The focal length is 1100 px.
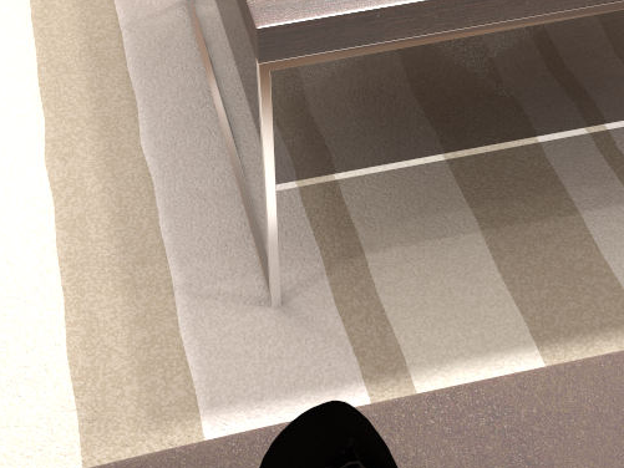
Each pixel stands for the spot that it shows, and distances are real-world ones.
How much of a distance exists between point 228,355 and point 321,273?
0.22 meters

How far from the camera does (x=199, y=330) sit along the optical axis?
1726 mm

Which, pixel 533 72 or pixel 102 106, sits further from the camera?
pixel 102 106

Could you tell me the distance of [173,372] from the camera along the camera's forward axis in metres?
1.67

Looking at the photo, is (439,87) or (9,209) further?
(9,209)

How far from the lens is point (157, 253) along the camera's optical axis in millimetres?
1836

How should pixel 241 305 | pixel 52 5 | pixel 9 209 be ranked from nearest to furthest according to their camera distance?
pixel 241 305, pixel 9 209, pixel 52 5

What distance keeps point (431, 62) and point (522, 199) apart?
317 mm

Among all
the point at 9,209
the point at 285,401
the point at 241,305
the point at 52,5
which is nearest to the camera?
the point at 285,401

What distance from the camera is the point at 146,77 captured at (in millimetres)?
2138

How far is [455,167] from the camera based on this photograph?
1964mm

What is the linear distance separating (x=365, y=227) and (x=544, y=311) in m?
0.33

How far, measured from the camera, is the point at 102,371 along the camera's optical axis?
1674 mm

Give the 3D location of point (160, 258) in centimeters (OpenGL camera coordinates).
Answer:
(-25, -4, -183)

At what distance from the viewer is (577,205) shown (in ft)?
6.23

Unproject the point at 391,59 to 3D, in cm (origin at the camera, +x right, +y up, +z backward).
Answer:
(13, 28, -176)

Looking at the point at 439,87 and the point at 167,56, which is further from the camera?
the point at 167,56

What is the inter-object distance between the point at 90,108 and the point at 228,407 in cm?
73

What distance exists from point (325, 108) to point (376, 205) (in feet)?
0.92

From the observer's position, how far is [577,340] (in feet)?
5.63

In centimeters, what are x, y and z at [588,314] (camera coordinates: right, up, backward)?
(43, -12, -175)

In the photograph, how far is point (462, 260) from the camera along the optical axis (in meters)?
1.82

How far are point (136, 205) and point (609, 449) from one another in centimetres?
113
